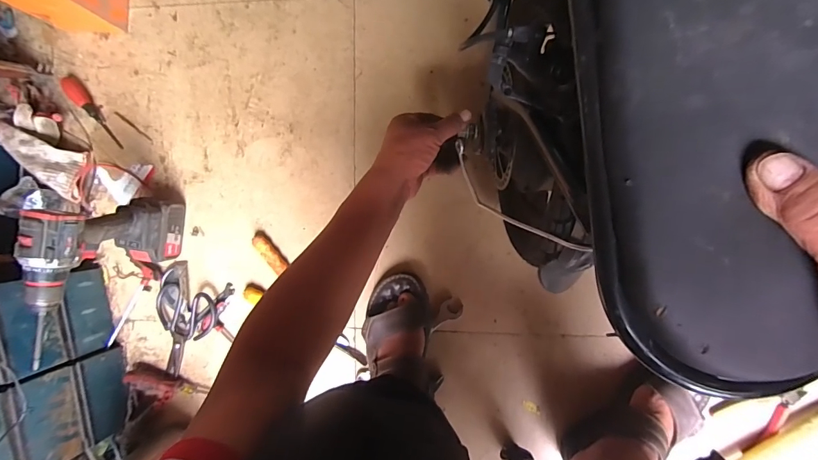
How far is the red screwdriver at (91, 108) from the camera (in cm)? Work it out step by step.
Edge pixels: (67, 74), (123, 149)
Real span across the view ≈ 17.7 cm
Span in pixels = √((123 − 67)² + (149 − 74)²) = 94 px
Focal length ≈ 390 px
Distance from the camera = focal length × real span / span in pixels = 390 × 17.7 / 94 = 73.4 cm
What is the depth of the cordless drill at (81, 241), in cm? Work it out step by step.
Edge pixels: (33, 209), (33, 370)
Real span across the view ≈ 25.7 cm
Span in pixels = 370 − 209 = 161 px
Distance from the camera = focal length × real span / span in pixels = 390 × 25.7 / 161 = 62.3 cm
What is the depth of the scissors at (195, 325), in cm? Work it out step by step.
Edge pixels: (177, 260), (177, 375)
Real span across the view ≈ 21.7 cm
Span in pixels = 375 − 260 = 115 px
Distance from the camera = focal length × real span / span in pixels = 390 × 21.7 / 115 = 73.6 cm
